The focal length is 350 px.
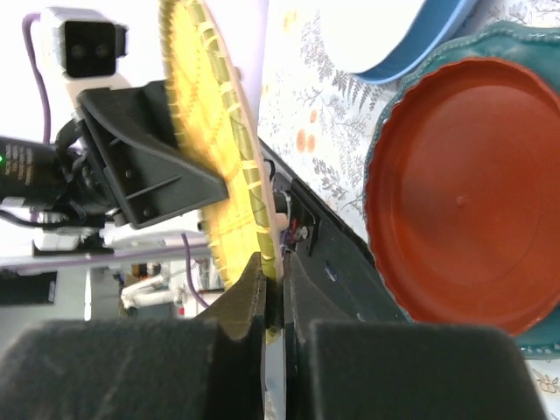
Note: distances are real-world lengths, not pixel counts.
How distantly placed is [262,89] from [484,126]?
0.598 meters

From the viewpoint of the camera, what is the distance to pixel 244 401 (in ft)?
0.198

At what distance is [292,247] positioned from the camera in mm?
582

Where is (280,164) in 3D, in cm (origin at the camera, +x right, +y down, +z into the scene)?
(0.0, -9.2, 63.8)

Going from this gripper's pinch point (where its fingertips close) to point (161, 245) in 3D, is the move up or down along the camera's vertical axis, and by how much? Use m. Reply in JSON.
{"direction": "down", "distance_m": 0.061}

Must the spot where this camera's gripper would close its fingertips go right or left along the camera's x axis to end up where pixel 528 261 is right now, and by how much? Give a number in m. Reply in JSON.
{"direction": "right", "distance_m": 0.135}

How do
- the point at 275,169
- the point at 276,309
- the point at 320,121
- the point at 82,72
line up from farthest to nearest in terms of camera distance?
1. the point at 275,169
2. the point at 320,121
3. the point at 82,72
4. the point at 276,309

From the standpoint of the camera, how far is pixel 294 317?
7.7 cm

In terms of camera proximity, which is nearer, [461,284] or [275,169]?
[461,284]

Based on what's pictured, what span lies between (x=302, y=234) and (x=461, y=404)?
20.00 inches

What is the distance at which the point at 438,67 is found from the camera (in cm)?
21.9

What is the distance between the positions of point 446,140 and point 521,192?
0.066 m

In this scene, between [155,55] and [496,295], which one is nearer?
[496,295]

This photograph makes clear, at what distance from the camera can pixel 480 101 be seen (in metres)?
0.209

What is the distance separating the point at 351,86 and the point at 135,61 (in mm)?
488

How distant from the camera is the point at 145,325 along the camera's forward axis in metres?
0.034

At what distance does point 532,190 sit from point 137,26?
27.94 inches

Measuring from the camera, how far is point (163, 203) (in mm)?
236

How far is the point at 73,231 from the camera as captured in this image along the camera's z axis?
0.354 metres

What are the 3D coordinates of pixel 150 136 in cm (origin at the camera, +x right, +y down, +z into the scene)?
(-8.6, -5.2, 22.9)

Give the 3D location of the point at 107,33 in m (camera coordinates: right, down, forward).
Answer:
(-0.128, -0.133, 0.251)

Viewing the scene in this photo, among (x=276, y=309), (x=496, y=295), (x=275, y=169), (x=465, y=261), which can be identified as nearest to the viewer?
(x=276, y=309)

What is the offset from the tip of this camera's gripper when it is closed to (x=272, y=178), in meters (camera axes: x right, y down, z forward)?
(-0.014, -0.089, 0.524)

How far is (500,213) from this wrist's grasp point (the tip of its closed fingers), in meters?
0.141

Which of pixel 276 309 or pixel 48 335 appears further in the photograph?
pixel 276 309

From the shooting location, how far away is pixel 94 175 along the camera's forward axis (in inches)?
10.61

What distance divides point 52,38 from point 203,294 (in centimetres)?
88.9
